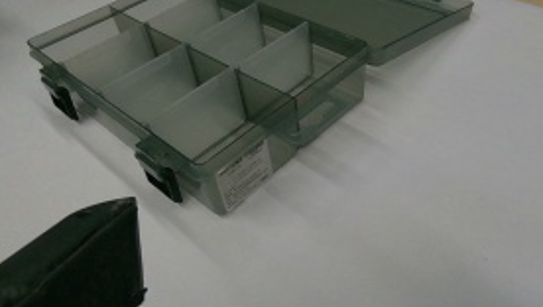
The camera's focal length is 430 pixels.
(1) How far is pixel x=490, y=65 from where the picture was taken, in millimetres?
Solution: 292 mm.
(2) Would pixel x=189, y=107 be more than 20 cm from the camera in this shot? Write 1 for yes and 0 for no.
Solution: 1
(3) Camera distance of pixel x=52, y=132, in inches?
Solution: 12.0 in.
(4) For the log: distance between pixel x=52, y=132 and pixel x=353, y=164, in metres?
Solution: 0.207 m.
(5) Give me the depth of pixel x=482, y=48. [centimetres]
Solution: 30.8 cm.
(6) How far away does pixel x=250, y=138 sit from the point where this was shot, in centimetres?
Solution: 21.2 cm.
